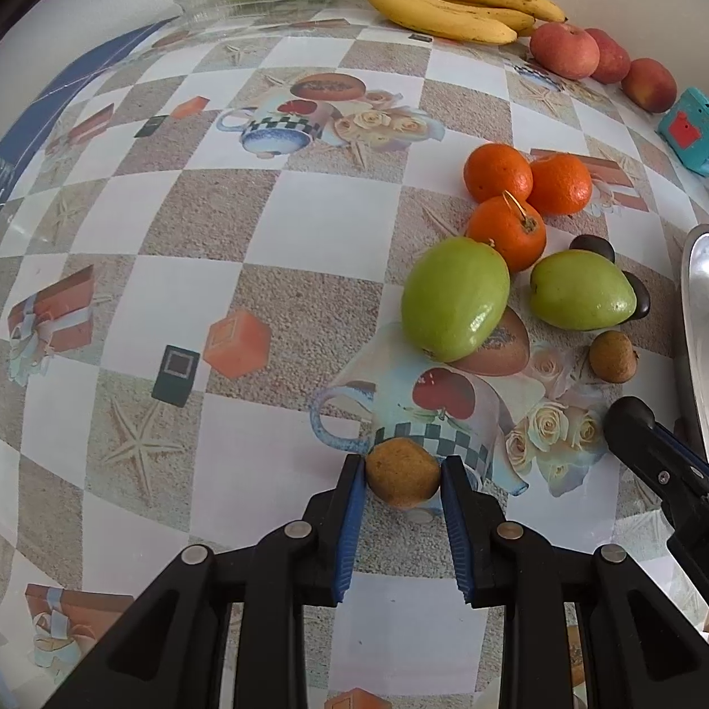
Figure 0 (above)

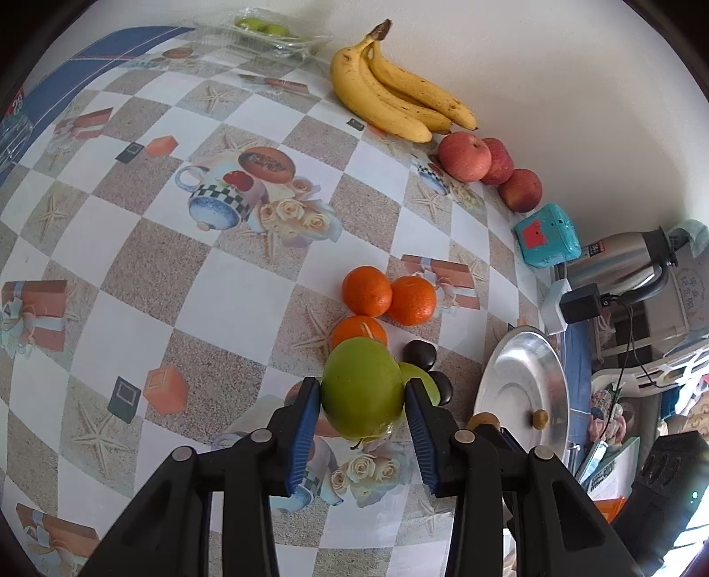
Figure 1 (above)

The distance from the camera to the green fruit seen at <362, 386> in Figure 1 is 108 millimetres.
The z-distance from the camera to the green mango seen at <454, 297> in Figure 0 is 115 millimetres.
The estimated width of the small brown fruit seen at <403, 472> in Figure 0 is 26 millimetres.
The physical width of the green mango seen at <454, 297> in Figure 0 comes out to 37 millimetres.
